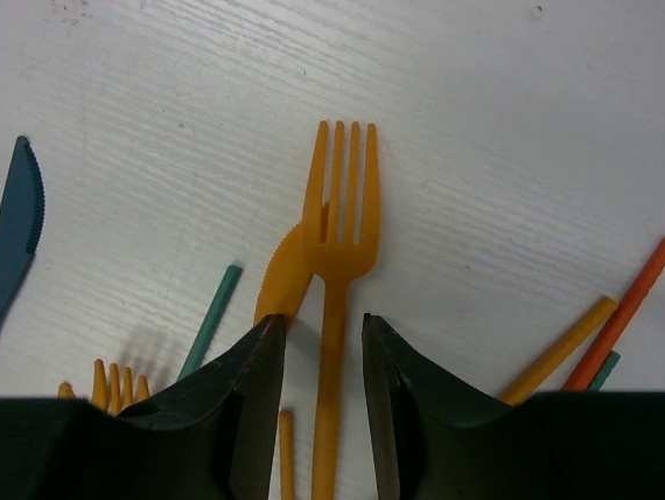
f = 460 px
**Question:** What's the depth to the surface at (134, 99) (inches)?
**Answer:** 5.5

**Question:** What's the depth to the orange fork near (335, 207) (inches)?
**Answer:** 5.6

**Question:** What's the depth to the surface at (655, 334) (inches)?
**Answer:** 5.9

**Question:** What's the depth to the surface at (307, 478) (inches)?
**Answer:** 6.4

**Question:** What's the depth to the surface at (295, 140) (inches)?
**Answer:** 5.6

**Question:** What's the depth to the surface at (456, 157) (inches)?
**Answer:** 5.5

